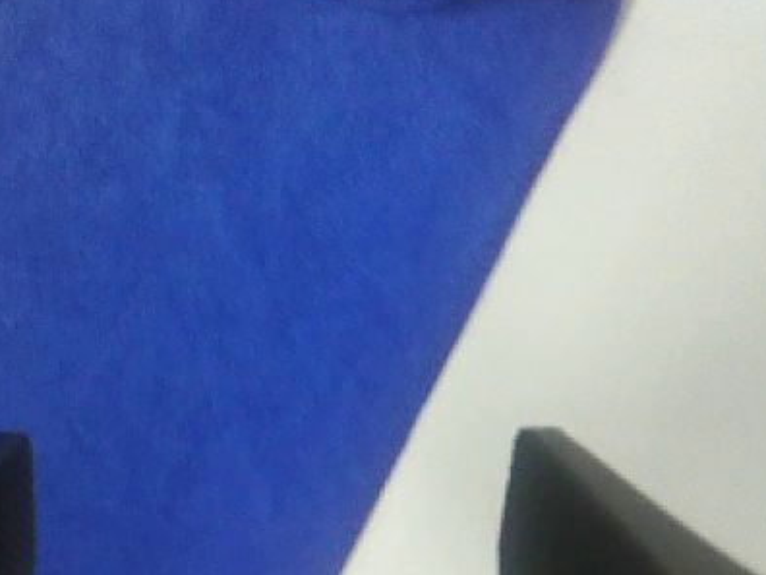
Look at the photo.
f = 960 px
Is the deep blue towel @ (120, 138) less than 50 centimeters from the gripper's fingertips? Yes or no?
Yes

